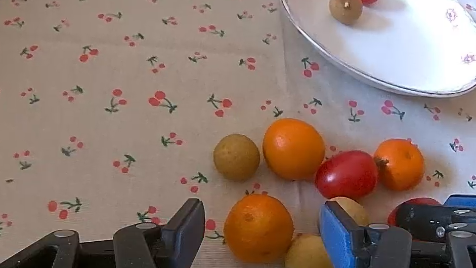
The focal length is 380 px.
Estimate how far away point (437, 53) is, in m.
0.307
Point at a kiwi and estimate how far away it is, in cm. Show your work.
Position in the image: (236, 157)
Edge pixels: (220, 140), (253, 174)
Apparent size = √((253 − 220)² + (174 − 140)²) = 47 px
True size ≈ 2.6 cm
Depth = focal length × true size / apparent size = 380 × 2.6 / 47 = 21.0 cm
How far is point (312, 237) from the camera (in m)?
0.182
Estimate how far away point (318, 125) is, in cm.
25.0
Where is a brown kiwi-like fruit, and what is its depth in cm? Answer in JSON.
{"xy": [346, 4], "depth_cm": 28.9}
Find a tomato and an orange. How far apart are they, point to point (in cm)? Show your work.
Tomato: pixel (348, 173), depth ≈ 20.5 cm
Orange: pixel (259, 228), depth ≈ 17.2 cm
Offset in the image plane ≈ 5.3 cm
Depth offset = 20.5 − 17.2 = 3.3 cm
Distance = √(offset in the image plane² + depth offset²) = √(5.3² + 3.3²) = 6.2 cm
